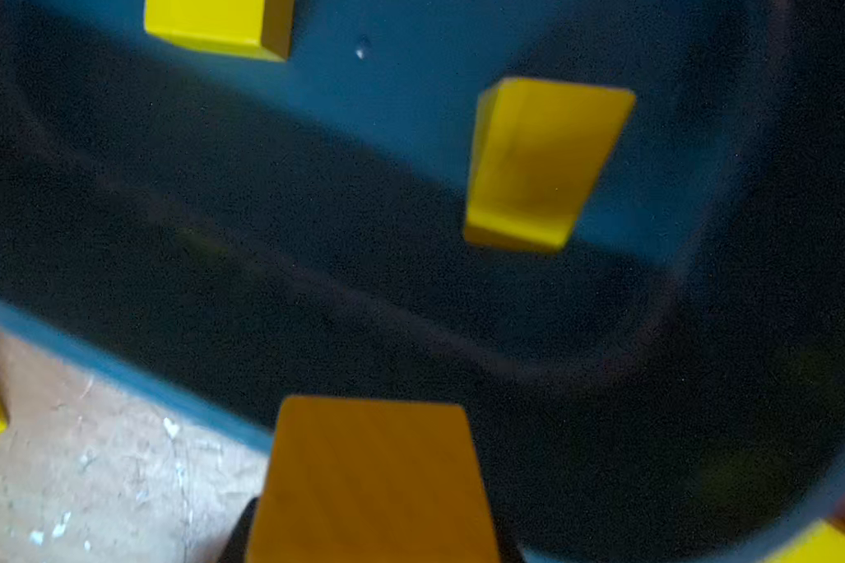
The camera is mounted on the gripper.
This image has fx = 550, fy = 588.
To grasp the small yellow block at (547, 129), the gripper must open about three centimetres.
